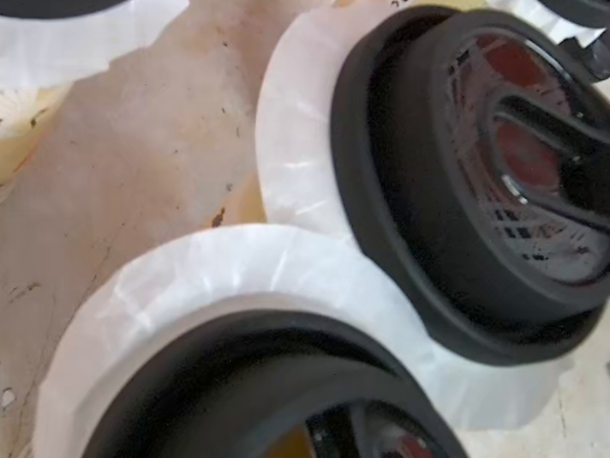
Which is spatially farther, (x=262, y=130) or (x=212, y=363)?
(x=262, y=130)

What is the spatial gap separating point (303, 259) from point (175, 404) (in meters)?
0.038

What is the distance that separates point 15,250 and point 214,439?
0.206 m

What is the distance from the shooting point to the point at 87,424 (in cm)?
8.7

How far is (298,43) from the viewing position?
148mm

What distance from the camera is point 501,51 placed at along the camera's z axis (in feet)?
0.500

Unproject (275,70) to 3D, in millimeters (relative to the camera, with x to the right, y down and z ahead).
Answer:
(-8, -35, 141)

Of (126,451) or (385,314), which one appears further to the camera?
(385,314)

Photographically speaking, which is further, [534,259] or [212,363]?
[534,259]

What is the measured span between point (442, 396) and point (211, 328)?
0.065 metres

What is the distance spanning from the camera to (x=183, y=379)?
89 mm

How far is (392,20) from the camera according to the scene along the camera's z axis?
6.05 inches

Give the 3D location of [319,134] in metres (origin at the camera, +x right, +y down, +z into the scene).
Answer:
(0.002, -0.020, 0.136)

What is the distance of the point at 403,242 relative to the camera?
130 mm

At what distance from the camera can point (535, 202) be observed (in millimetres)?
140

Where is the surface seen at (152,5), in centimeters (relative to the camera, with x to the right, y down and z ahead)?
(-3.4, -4.6, 12.3)

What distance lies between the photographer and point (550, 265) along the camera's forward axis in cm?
13.7

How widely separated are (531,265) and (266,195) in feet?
0.181

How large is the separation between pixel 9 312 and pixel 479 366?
196 mm

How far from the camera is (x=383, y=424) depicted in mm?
100
